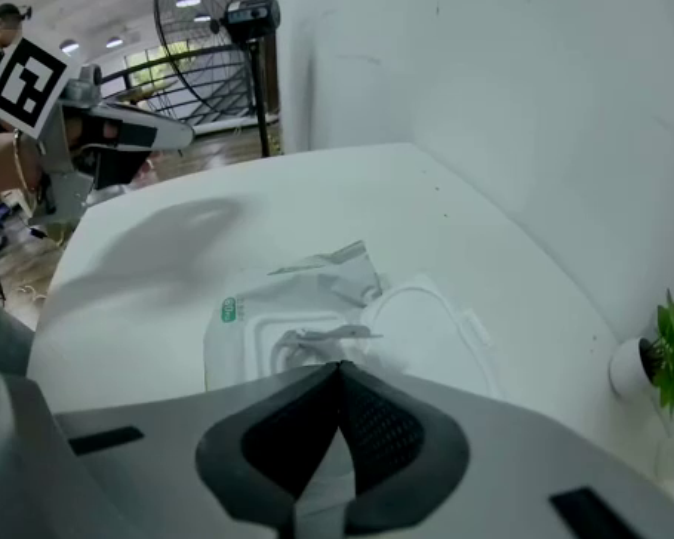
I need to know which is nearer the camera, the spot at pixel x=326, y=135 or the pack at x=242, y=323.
It's the pack at x=242, y=323.
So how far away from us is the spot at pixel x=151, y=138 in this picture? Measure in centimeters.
I'd say 14.9 centimeters.
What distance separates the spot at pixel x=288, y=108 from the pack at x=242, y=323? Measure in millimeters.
Around 1555 millimeters, point to point.
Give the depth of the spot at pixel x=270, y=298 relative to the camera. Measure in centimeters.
The spot at pixel x=270, y=298 sits about 13.3 centimeters away.
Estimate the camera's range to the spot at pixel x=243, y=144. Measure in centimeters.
Maybe 195.8 centimeters.
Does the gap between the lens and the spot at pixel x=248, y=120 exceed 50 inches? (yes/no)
Yes.
